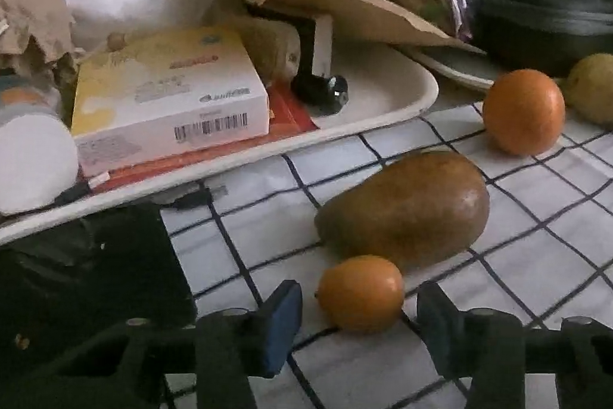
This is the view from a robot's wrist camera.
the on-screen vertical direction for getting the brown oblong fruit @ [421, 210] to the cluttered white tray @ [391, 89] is up
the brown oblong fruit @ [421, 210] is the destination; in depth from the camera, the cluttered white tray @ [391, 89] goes closer
